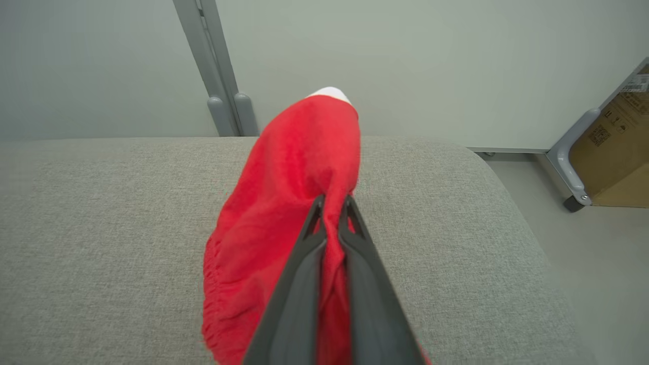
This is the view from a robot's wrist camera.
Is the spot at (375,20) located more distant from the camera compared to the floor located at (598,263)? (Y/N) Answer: N
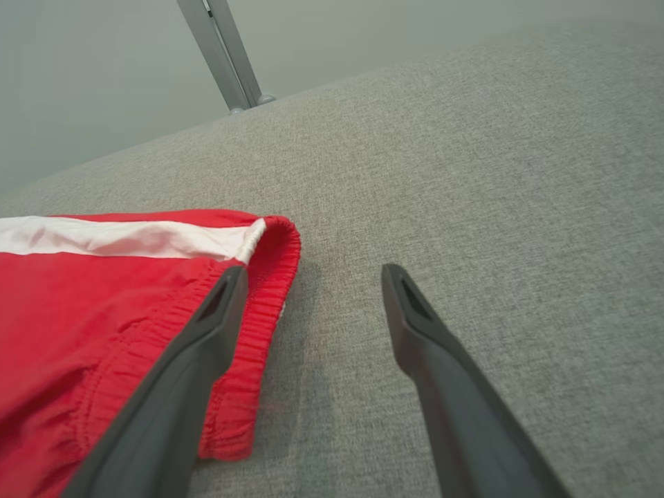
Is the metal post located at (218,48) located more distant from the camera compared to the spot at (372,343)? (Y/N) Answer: Y
